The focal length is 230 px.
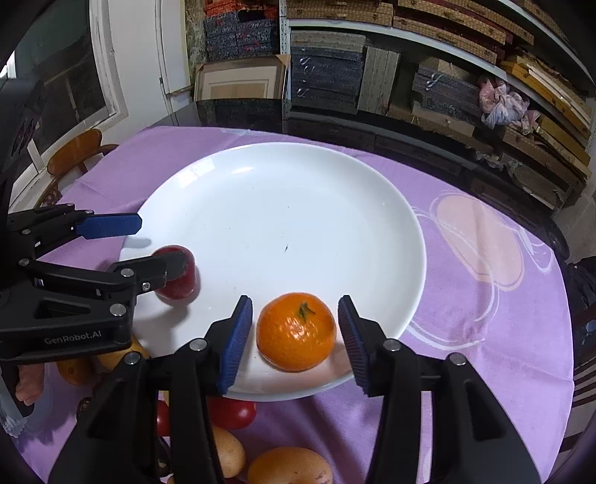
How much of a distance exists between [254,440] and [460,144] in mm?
1399

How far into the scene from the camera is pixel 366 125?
3.554 ft

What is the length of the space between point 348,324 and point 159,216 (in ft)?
0.660

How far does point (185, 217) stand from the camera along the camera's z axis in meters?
0.218

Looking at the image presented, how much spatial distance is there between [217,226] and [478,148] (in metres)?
1.306

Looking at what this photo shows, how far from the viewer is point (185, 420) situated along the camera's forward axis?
41mm

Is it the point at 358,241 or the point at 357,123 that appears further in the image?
the point at 357,123

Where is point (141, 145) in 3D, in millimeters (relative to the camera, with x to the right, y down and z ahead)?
(-337, -222, 387)

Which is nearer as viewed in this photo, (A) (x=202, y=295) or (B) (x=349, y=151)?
(A) (x=202, y=295)

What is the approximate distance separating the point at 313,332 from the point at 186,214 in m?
0.180

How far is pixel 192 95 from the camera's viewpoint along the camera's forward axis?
1.229m

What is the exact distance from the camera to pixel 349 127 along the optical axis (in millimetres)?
1139

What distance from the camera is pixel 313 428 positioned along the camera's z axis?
0.362 ft

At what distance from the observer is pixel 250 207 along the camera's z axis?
0.231 metres

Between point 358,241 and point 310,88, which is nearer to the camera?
point 358,241

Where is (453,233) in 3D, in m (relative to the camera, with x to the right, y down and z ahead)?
(0.184, -0.014, 0.218)

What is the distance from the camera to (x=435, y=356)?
0.135 metres

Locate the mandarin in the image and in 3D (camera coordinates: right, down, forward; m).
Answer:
[296, 332], at (0.001, 0.045, 0.112)
